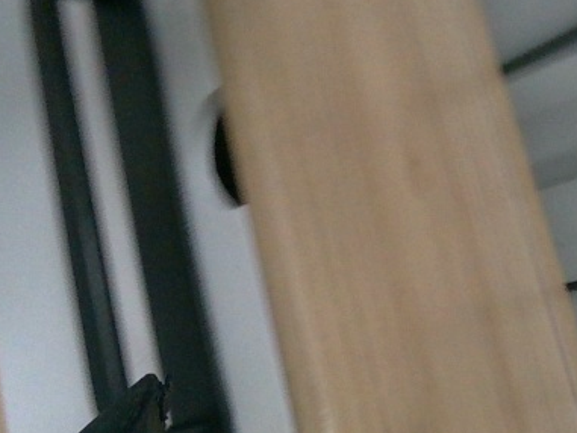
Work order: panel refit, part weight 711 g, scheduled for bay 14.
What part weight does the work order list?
The work order lists a part weight of 711 g.

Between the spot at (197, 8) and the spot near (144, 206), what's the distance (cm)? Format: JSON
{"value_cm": 6.8}

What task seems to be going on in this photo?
Possibly approaching or handling wooden furniture.

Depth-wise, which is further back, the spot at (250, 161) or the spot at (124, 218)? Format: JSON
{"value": "spot at (124, 218)"}

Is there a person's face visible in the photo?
No, there isn't.

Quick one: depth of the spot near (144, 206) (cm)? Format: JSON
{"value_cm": 20.8}

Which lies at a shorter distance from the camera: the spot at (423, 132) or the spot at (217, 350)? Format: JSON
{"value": "spot at (217, 350)"}

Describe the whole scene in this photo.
A blurry close-up shows a broad, light wooden panel running diagonally through the view. To its left are a pale surface with dark parallel strips and a dark rounded shape partly hidden by the panel's edge. A dark piece, probably part of the gripper, pokes in at the bottom left.

